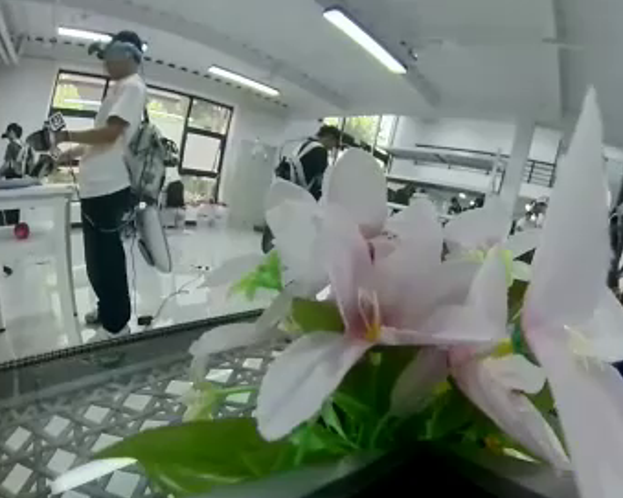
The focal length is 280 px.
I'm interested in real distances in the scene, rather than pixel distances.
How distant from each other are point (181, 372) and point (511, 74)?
149.04 inches

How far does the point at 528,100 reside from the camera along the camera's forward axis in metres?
2.660

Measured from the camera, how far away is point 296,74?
438.0 cm

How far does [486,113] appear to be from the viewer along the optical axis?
3.378 metres

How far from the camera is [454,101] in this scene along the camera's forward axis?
3.637m

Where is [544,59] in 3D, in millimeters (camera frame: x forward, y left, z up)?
(1885, -2016, 2030)

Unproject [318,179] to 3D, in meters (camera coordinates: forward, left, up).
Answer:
(2.363, -0.047, 0.573)

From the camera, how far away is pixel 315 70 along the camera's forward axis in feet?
13.738

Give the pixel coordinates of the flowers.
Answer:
[418,318]

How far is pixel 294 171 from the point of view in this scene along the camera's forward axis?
2329mm

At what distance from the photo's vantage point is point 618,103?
68.22 inches

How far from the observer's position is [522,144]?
9.759 ft
